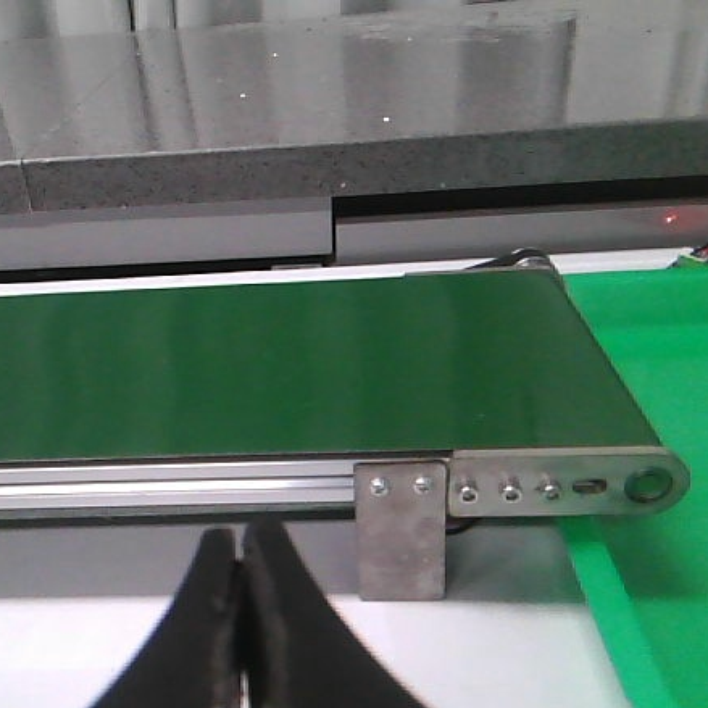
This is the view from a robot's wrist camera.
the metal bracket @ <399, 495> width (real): 3.2 cm
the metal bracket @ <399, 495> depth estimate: 28.9 cm
